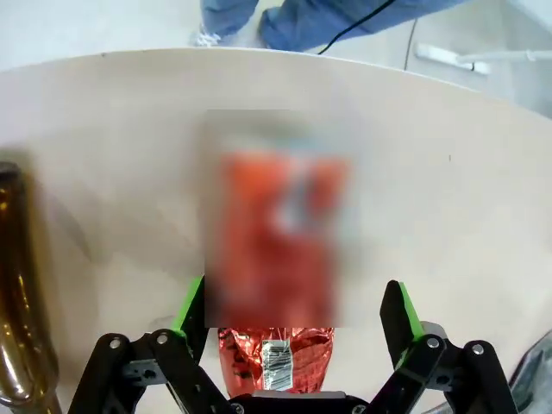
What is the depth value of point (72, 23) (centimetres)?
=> Somewhere near 61.5 cm.
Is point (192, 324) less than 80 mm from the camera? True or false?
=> False
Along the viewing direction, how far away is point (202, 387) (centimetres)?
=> Close to 7.8 cm.
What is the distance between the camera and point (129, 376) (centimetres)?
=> Roughly 8.7 cm from the viewpoint.
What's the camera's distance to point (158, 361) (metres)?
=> Close to 0.084 m.
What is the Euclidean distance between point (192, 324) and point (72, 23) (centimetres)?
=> About 97.7 cm apart.
